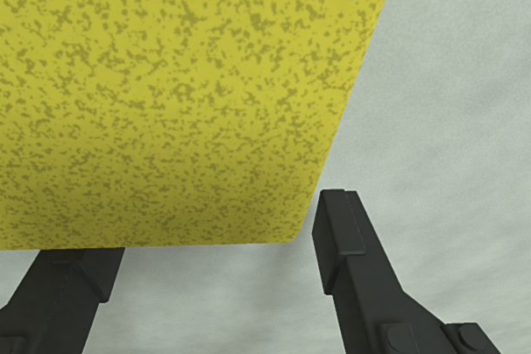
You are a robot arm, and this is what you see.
From the wrist camera, does the surface at column 388, row 243 show up left or right of the gripper?

Right

In this wrist-cam shot, is the surface at column 528, row 89 right of the fingers?

Yep

Work out how far the gripper fingertips are from the sponge.

Approximately 2.7 inches

How far into the scene is the surface at column 237, row 329, counting from the camera?

Approximately 8.3 inches

